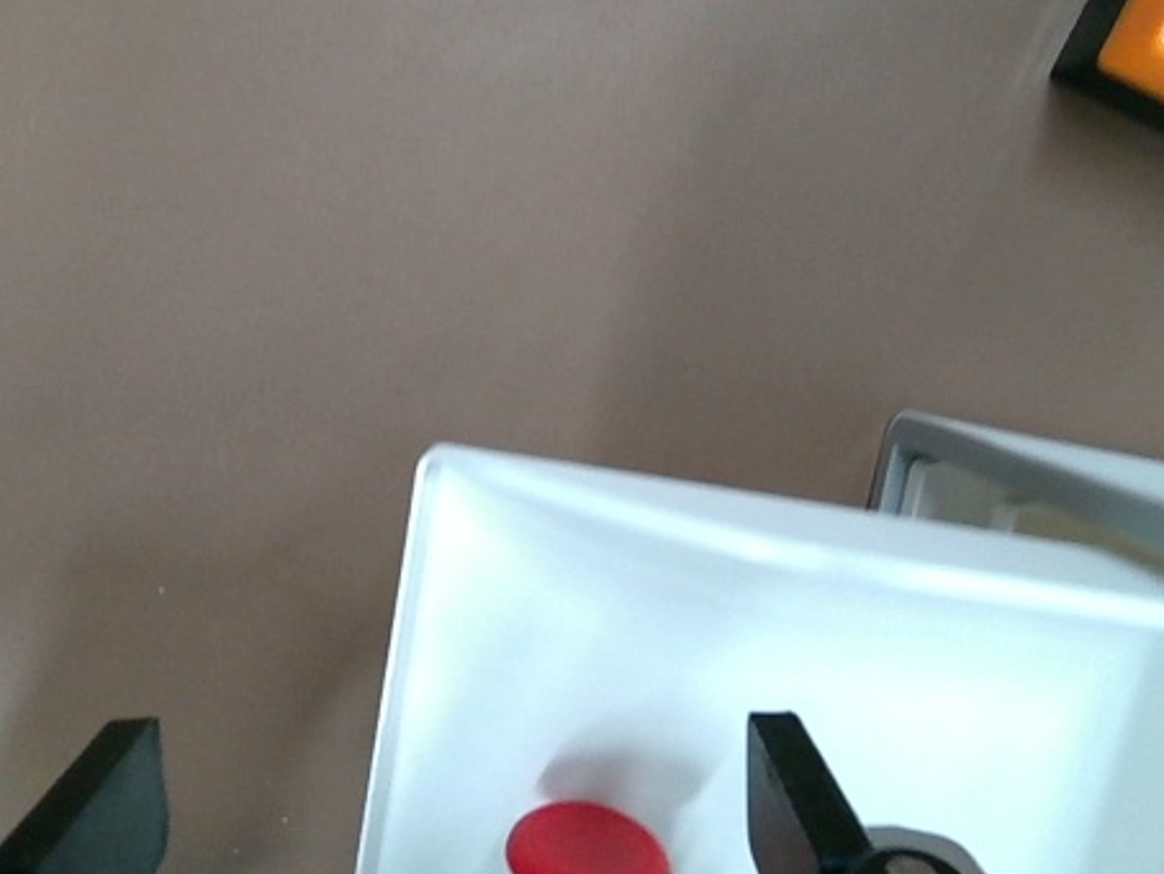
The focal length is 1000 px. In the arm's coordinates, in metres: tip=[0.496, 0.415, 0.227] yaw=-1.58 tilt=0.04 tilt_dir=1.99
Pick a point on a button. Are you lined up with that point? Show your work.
Button: at (584, 862)
Where the gripper would land: (482, 582)
Offset right in the picture ≈ 0.024 m
Offset up in the picture ≈ -0.063 m
Picture right, in the arm's axes = (cos(yaw), sin(yaw)) = (cos(-1.58), sin(-1.58)) = (-0.009, -1.000)
Picture up, in the arm's axes = (-sin(yaw), cos(yaw)) = (1.000, -0.009)
Move = offset right · picture right + offset up · picture up = 0.024 · (-0.009, -1.000) + (-0.063) · (1.000, -0.009) = (-0.063, -0.023) m
Target = tip + move = (0.496, 0.415) + (-0.063, -0.023) = (0.433, 0.392) m
Length of the move = √((-0.063)² + (-0.023)²) = 0.067 m
Lined up (within 0.02 m)? 0.067 ≥ 0.02, so no
